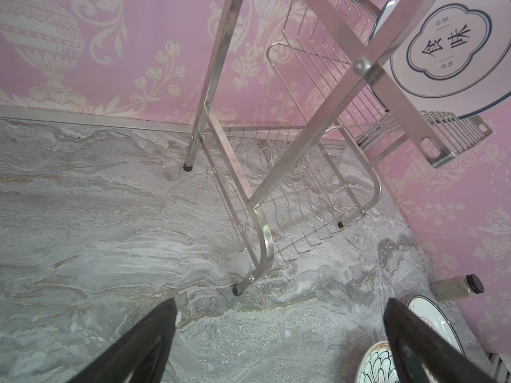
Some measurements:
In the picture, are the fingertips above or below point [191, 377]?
Above

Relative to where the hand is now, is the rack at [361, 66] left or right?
Right

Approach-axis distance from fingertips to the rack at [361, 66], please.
8.8 cm

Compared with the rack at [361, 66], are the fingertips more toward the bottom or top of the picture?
Bottom

